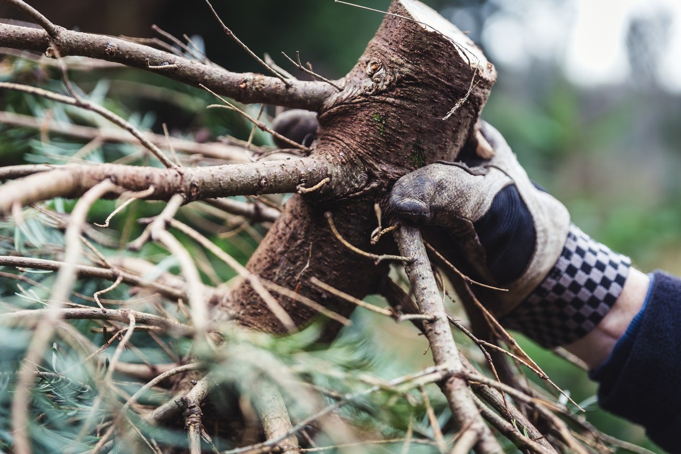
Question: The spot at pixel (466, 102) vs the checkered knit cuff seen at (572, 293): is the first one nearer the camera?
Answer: Yes.

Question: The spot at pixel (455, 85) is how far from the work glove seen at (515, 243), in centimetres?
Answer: Measured point to point, the work glove seen at (515, 243) and the spot at pixel (455, 85) are 12.9 cm apart.

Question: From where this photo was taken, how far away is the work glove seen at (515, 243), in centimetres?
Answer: The work glove seen at (515, 243) sits 40.7 cm from the camera.

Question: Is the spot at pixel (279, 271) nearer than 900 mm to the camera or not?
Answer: Yes.

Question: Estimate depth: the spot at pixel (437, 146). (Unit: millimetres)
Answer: Looking through the camera, the spot at pixel (437, 146) is about 373 mm away.

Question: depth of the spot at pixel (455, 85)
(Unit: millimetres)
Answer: The z-distance from the camera to the spot at pixel (455, 85) is 357 mm.

